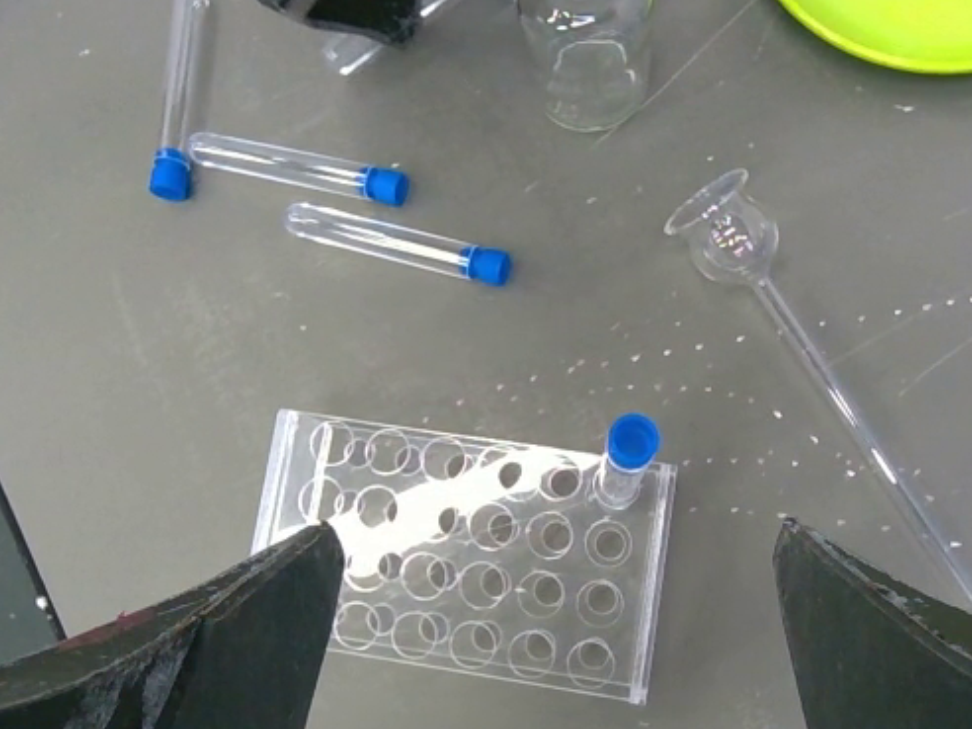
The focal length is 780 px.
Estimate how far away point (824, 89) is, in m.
0.296
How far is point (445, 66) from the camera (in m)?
0.306
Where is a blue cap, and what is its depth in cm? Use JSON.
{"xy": [170, 174], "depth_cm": 29.4}
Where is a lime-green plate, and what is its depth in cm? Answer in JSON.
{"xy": [913, 16], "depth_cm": 29.1}
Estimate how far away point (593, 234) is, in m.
0.293
